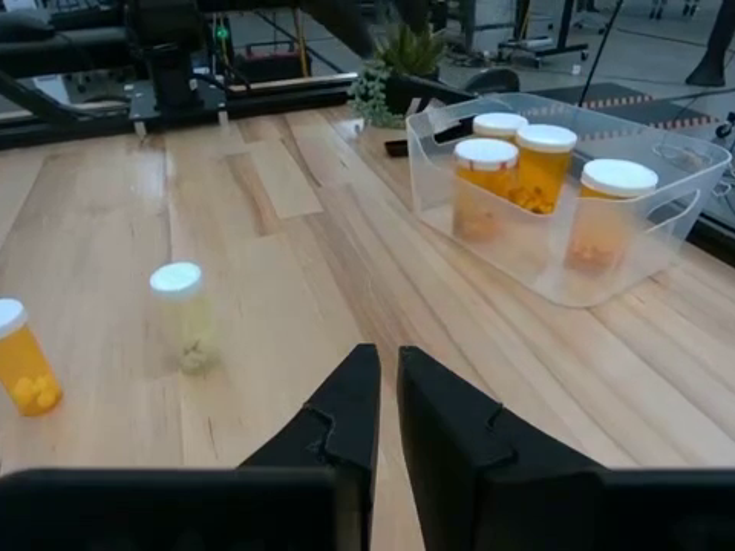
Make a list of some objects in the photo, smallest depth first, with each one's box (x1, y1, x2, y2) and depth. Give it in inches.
clear pill bottle: [150, 262, 216, 372]; 10.5 in
orange pill bottle: [565, 159, 658, 272]; 12.0 in
clear plastic bin: [407, 93, 730, 308]; 13.5 in
orange pill bottle: [453, 138, 518, 242]; 14.5 in
orange pill bottle: [508, 124, 577, 214]; 15.2 in
clear pill bottle: [473, 112, 528, 144]; 16.3 in

